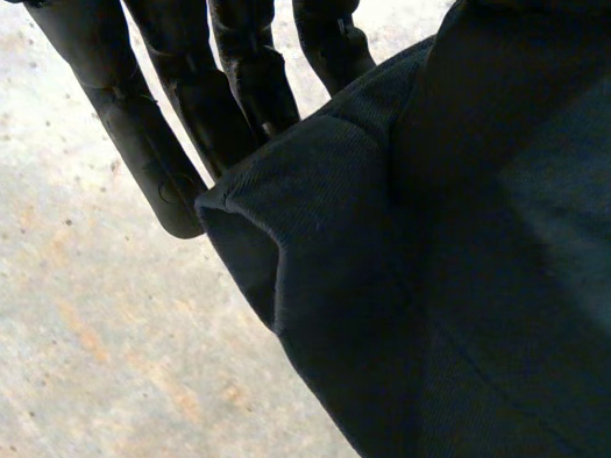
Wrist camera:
The range from the camera to the surface at column 148, row 457 is 59.3 centimeters.
For the surface at column 410, row 21 versus the surface at column 300, row 442, the deeper object is the surface at column 410, row 21.
Judging by eye, the surface at column 206, row 371 is 62.5 centimeters from the camera.
The surface at column 300, row 442 and the surface at column 148, row 457 sit about 20.0 centimeters from each other.
The surface at column 68, row 200 sits 66.2 centimeters from the camera.
The picture puts the surface at column 77, row 290 at a depth of 63.4 centimeters.
